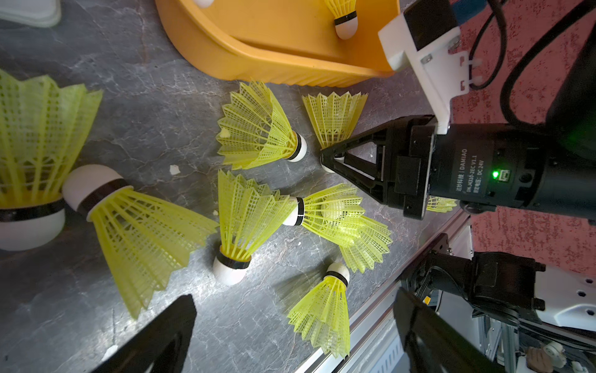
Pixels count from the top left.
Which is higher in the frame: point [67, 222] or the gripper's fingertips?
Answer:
point [67, 222]
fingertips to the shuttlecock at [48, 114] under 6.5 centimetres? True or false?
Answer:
false
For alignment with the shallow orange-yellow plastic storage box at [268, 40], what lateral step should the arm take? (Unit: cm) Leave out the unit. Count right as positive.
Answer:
-2.6
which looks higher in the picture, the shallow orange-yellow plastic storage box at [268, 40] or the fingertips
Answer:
the shallow orange-yellow plastic storage box at [268, 40]
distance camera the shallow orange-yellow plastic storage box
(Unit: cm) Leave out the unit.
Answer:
20.1
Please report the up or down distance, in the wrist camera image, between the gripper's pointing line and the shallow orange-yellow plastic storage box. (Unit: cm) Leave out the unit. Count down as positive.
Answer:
-11.3
